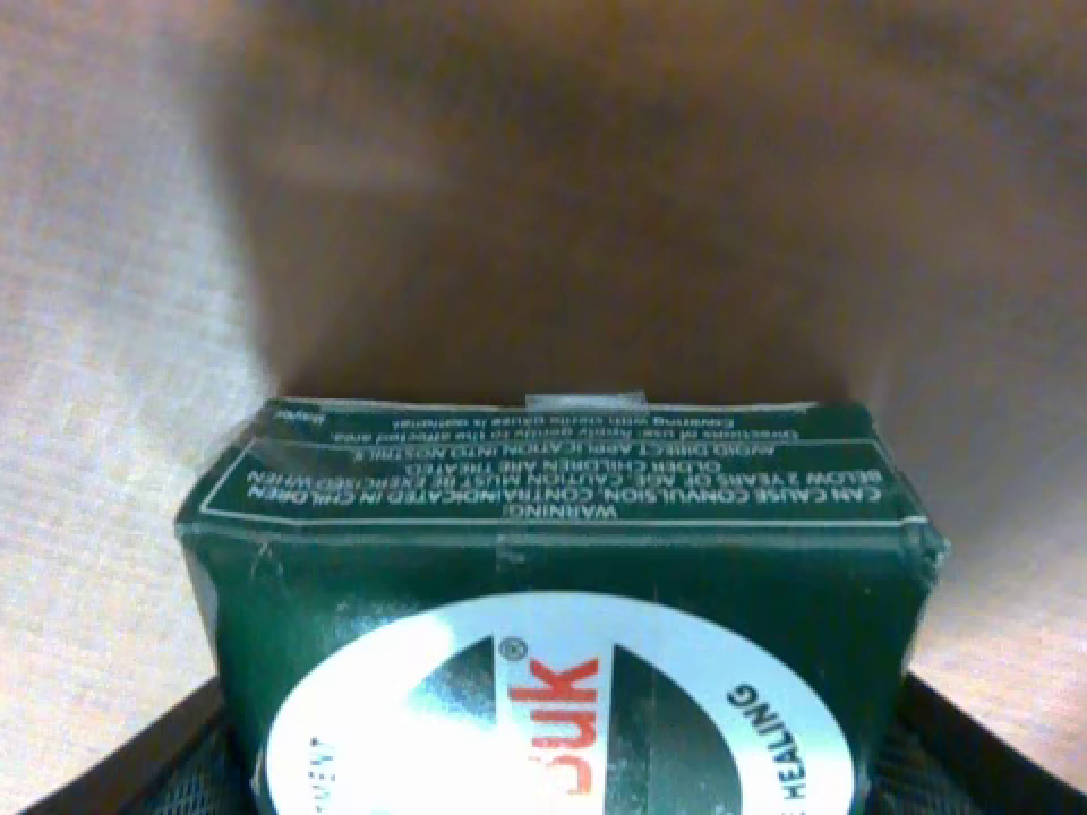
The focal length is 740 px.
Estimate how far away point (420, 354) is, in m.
0.076
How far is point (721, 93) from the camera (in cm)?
6.2
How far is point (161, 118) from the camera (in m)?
0.065
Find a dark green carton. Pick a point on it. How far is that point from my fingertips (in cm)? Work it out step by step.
Where the fingertips would meet: pixel (534, 669), depth ~ 9.5 cm
Dark green carton: pixel (562, 610), depth ~ 5.7 cm
Forward = object depth - fingertip depth = 5.7 - 9.5 = -3.8 cm
Right of the fingertips ~ 0.3 cm
Down from the fingertips ~ -1.8 cm
Total distance = sqrt(forward**2 + right**2 + down**2) = sqrt((-3.8)**2 + 0.3**2 + (-1.8)**2) = 4.2 cm
